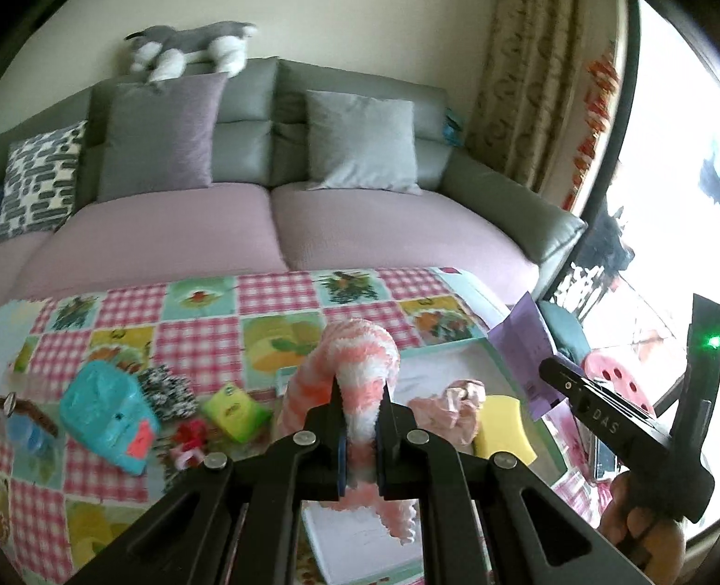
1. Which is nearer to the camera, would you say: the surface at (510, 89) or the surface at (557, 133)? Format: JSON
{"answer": "surface at (557, 133)"}
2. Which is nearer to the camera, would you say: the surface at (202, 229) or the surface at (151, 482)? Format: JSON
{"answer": "surface at (151, 482)"}
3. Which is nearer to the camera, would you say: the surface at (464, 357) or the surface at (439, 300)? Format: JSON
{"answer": "surface at (464, 357)"}
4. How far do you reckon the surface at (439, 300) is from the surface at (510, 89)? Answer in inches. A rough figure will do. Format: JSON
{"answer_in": 56}
